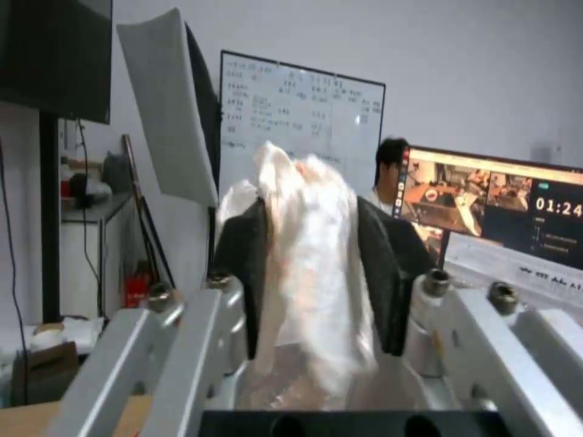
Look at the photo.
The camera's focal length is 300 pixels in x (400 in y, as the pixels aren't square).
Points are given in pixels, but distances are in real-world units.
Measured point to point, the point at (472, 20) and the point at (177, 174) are 3.25 m apart.
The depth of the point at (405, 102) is 3.07 m.
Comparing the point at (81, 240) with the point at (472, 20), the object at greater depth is the point at (472, 20).
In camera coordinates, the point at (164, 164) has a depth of 1.68 m.
